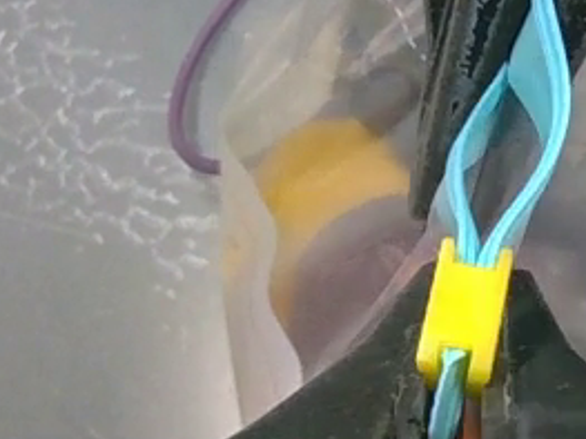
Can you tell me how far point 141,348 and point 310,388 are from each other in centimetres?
39.4

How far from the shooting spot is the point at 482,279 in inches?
4.47

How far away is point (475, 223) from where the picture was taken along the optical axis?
13.0 centimetres

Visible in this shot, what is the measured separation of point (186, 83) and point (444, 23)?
390 mm

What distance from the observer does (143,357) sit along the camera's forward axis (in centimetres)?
48.1

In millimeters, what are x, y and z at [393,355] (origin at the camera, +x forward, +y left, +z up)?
(105, -11, -15)

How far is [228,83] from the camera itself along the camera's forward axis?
52.2cm

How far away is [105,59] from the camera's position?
1.787 ft

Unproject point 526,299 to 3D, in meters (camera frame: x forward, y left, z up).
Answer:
(0.121, -0.030, -0.010)

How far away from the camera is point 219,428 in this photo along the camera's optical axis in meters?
0.46

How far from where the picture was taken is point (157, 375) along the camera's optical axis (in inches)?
18.76

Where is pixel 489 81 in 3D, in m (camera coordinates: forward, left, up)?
(0.132, -0.027, 0.019)

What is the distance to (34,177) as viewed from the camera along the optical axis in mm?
530

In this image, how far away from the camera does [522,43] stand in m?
0.13

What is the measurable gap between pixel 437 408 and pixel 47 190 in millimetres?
445
